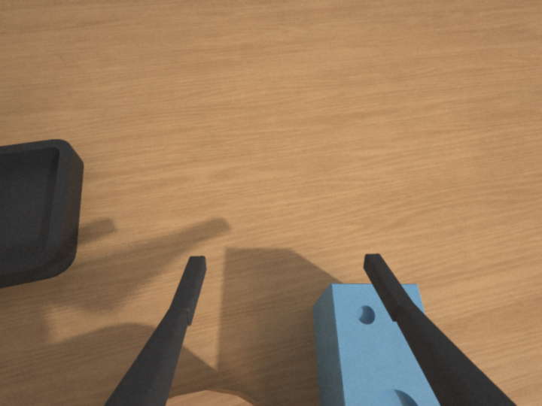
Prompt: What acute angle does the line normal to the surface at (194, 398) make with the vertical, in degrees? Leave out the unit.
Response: 0

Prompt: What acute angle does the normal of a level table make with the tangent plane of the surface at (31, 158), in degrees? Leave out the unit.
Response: 0

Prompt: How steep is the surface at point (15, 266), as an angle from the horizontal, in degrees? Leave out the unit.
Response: 0

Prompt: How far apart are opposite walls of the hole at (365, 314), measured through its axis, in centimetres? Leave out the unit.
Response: 0.8

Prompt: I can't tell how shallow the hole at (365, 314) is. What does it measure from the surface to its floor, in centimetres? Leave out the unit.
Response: 0.3

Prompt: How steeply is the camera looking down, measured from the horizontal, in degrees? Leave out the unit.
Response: 59

